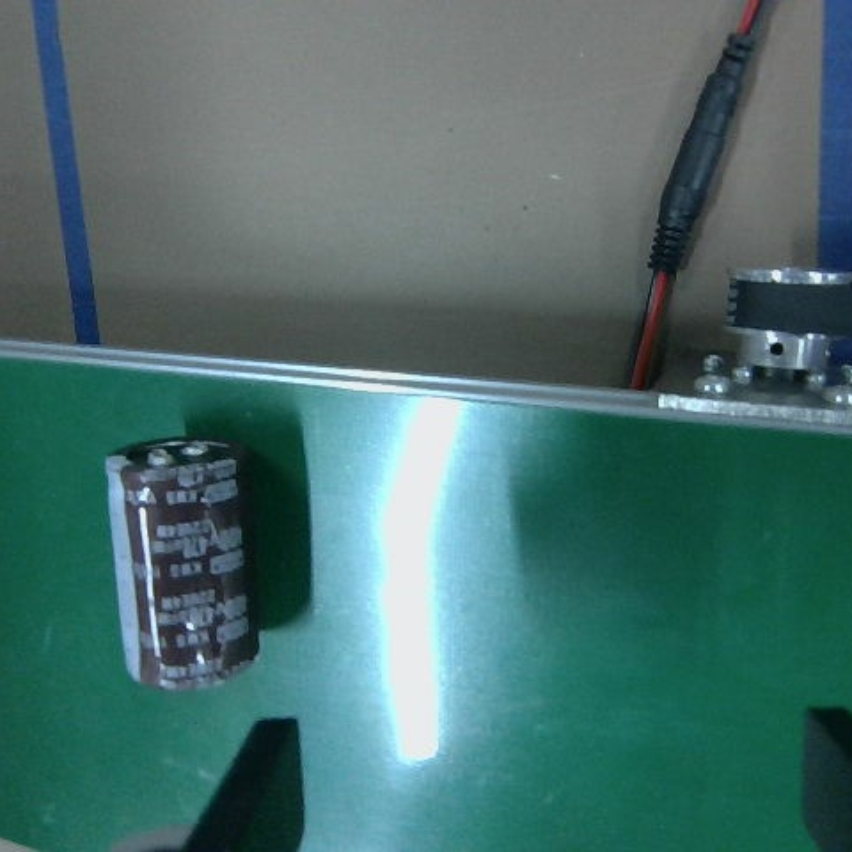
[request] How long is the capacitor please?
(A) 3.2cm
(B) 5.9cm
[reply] B
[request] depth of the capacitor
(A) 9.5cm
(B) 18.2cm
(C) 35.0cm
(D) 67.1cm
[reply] B
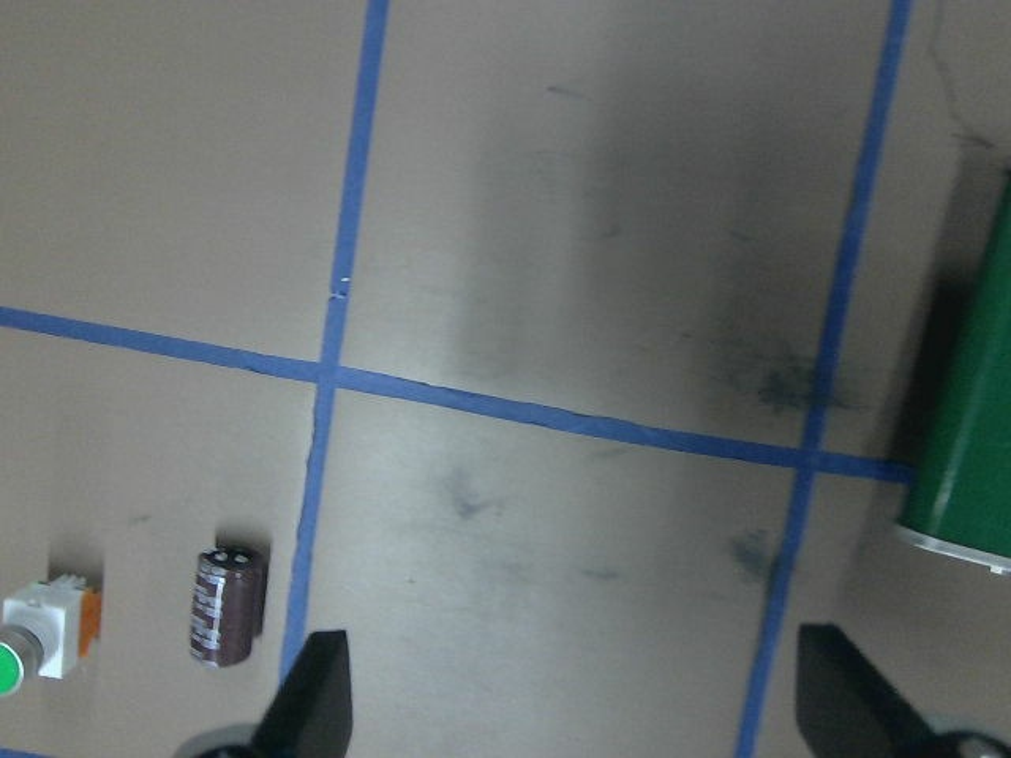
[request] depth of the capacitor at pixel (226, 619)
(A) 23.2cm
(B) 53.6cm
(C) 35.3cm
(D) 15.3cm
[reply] C
